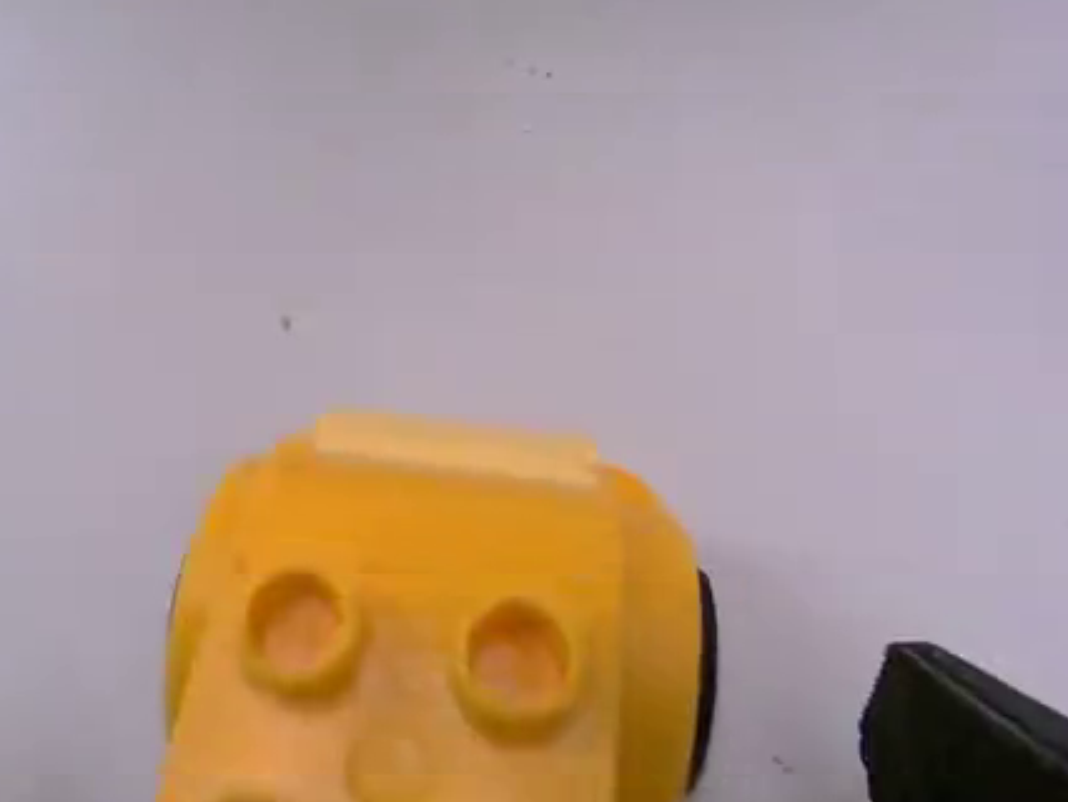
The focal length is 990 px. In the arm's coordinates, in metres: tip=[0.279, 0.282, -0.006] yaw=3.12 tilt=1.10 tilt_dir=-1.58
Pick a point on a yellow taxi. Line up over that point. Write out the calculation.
Yellow taxi: at (412, 597)
Going straight down, the gripper lands at: (406, 705)
Offset right in the image ≈ 0.001 m
Offset up in the image ≈ 0.003 m
Image right, in the arm's axes = (cos(yaw), sin(yaw)) = (cos(3.12), sin(3.12)) = (-1.000, 0.022)
Image up, in the arm's axes = (-sin(yaw), cos(yaw)) = (-0.022, -1.000)
Move = offset right × image right + offset up × image up = 0.001 × (-1.000, 0.022) + 0.003 × (-0.022, -1.000) = (-0.001, -0.003) m
Target = tip + move = (0.279, 0.282) + (-0.001, -0.003) = (0.278, 0.279) m
Length of the move = √((-0.001)² + (-0.003)²) = 0.003 m
Lined up to begin with (within 0.02 m)? 0.003 < 0.02, so yes
